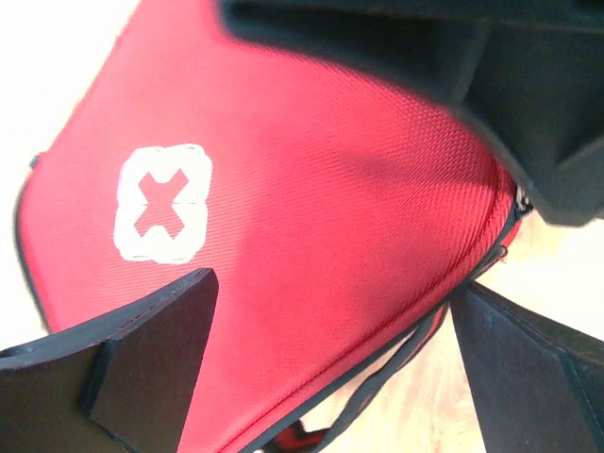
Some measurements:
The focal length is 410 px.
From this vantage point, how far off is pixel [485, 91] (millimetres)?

75 millimetres.

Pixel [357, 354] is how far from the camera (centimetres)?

14.0 centimetres.

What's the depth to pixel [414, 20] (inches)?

2.4 inches.

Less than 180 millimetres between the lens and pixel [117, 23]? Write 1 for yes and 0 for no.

0

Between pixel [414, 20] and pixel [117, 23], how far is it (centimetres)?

40.0 centimetres.

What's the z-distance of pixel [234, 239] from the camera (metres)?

0.173 metres.

